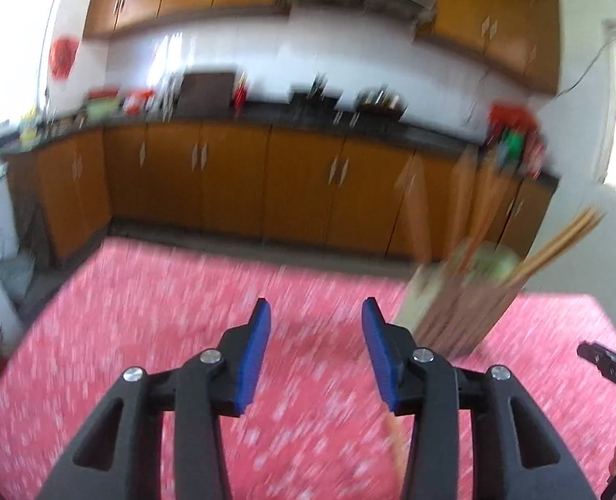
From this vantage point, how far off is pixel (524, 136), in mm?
1350 mm
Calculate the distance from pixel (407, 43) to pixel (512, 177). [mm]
1151 mm
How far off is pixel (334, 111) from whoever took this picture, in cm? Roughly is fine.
144 cm
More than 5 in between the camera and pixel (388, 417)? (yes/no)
Yes
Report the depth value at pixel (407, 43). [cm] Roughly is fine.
135 cm
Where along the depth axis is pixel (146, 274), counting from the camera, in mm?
364 mm
